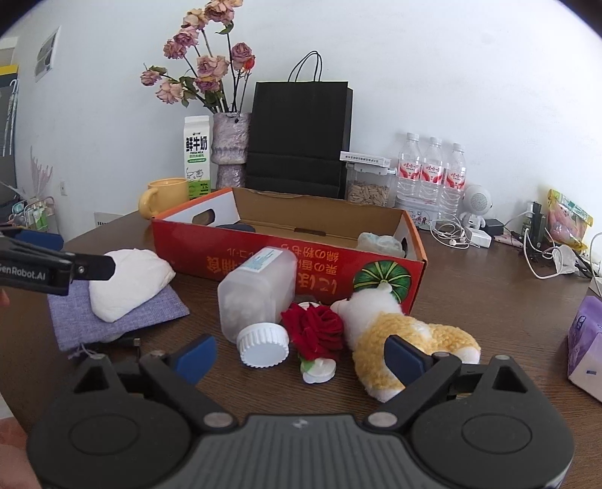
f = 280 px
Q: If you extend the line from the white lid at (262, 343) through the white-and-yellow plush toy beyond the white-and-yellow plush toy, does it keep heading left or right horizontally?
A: right
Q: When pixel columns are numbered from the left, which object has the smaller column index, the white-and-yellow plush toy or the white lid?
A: the white lid
